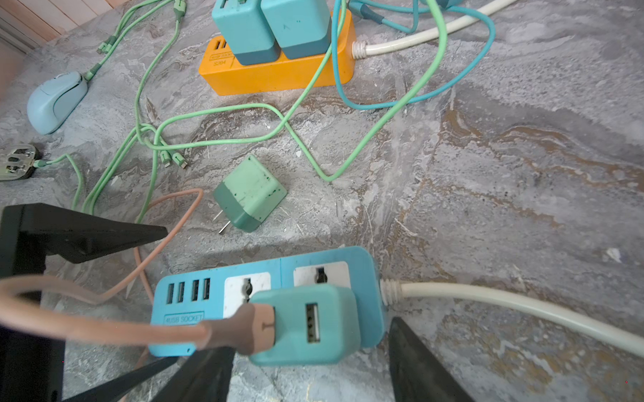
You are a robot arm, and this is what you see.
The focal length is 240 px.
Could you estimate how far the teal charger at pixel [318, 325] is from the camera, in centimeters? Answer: Roughly 10 centimeters
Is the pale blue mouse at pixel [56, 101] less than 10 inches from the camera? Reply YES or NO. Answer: NO
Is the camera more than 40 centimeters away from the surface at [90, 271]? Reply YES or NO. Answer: NO
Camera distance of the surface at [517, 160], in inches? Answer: Roughly 6 inches
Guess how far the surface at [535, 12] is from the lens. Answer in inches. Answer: Roughly 7 inches
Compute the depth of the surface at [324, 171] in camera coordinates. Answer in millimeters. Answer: Roughly 200 millimeters
